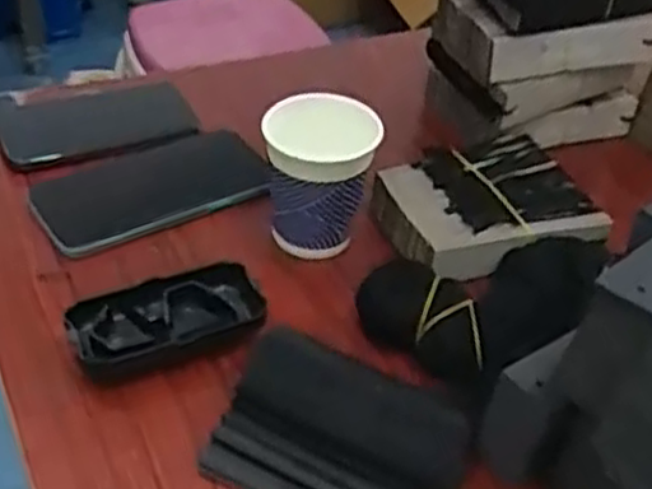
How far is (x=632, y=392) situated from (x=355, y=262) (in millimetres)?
249

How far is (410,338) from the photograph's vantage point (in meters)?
0.53

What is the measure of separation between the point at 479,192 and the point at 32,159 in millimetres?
312

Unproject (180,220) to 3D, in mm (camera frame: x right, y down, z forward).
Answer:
(-97, -16, 609)

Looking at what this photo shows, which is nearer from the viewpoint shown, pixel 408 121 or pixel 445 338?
pixel 445 338

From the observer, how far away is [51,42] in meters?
2.19

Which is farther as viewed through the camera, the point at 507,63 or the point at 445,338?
the point at 507,63

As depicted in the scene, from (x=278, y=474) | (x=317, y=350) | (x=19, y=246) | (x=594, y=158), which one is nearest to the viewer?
(x=278, y=474)

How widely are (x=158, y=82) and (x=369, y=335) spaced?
0.970ft

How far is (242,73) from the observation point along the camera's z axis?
0.77m

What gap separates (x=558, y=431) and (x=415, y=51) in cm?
47.4

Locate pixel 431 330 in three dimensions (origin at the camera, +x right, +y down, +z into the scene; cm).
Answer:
(6.0, 4.9, 52.9)

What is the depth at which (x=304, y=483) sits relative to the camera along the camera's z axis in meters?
0.46

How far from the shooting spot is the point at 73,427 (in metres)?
0.49

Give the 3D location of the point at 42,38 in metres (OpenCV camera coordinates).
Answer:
(-0.685, -0.496, 2.197)

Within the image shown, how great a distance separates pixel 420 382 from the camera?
1.727 feet

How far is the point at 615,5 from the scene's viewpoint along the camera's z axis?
0.66 meters

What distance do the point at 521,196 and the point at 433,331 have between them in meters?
0.14

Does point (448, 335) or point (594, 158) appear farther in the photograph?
point (594, 158)

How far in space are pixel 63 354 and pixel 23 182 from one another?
190mm

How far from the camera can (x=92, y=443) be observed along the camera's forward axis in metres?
0.48

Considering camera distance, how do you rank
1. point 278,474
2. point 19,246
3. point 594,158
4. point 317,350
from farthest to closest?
point 594,158
point 19,246
point 317,350
point 278,474

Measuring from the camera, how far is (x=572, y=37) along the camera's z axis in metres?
0.66
